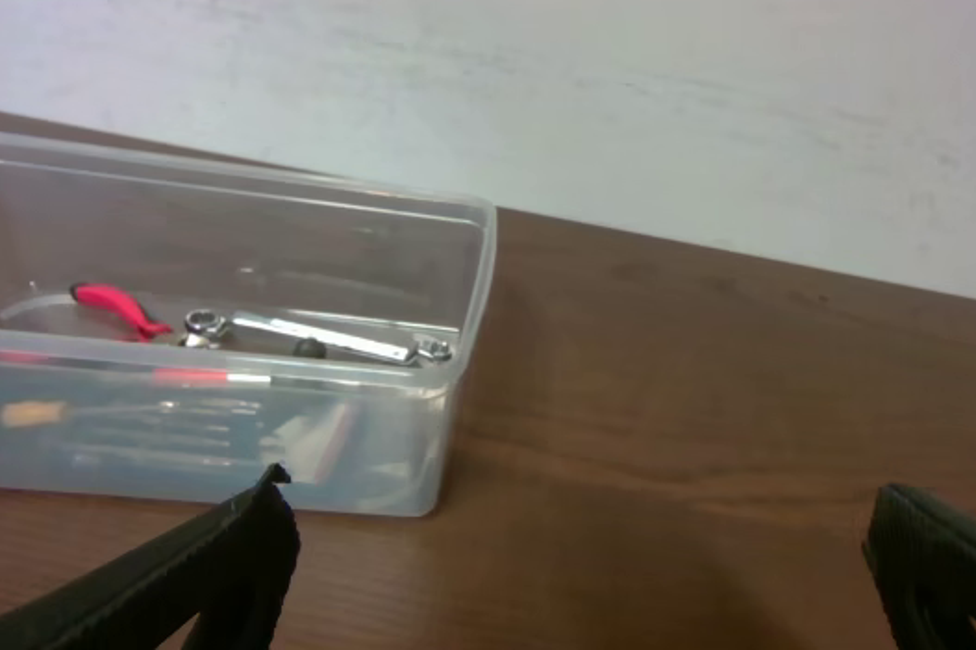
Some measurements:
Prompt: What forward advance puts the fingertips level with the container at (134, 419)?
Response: 12.8 cm

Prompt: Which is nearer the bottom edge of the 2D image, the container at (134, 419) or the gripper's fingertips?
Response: The gripper's fingertips

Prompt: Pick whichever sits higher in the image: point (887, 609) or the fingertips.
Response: The fingertips

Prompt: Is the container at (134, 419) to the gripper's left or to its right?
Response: Left

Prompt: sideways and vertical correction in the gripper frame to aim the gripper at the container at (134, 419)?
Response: Left: 18.0 cm and down: 6.8 cm

